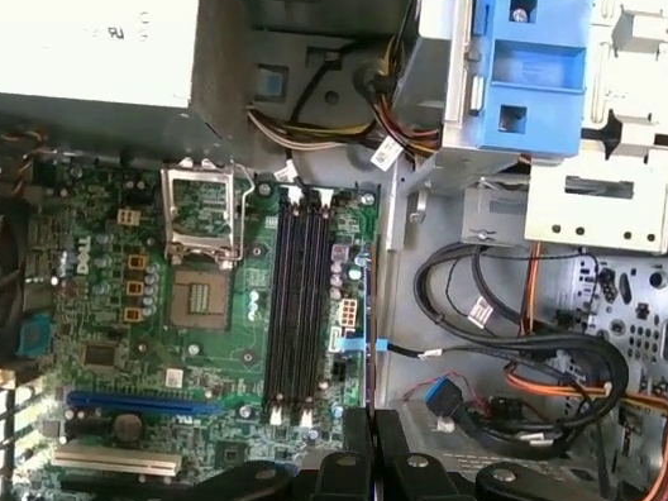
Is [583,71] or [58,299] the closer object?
[583,71]

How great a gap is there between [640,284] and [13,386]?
40.0 centimetres

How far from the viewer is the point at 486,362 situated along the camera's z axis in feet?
1.172

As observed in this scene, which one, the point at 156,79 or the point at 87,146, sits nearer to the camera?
the point at 156,79

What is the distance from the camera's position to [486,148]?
20.3 cm

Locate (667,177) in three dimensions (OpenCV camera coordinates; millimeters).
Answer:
(138, -30, 206)

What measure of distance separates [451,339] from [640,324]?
0.399ft

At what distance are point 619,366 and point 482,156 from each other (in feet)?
0.513

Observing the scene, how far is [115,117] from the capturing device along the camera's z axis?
23.6 cm

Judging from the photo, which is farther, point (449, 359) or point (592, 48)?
point (449, 359)

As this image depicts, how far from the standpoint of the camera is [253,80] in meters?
0.348

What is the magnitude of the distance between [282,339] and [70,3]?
0.739ft

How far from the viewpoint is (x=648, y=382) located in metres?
0.271

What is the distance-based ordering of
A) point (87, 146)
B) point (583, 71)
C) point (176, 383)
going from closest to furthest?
point (583, 71), point (87, 146), point (176, 383)

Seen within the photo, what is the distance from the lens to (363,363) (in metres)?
0.350

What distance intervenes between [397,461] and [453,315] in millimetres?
258

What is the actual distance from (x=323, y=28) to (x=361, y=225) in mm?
138

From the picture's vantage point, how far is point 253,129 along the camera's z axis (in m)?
0.356

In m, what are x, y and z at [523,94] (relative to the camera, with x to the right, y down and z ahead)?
(0.074, -0.061, 0.197)

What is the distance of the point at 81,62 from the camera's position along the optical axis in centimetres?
20.8

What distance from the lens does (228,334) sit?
35.1 centimetres

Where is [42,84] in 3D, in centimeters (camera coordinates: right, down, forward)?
(-12.1, -6.9, 20.8)

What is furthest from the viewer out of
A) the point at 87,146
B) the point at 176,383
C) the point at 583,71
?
the point at 176,383
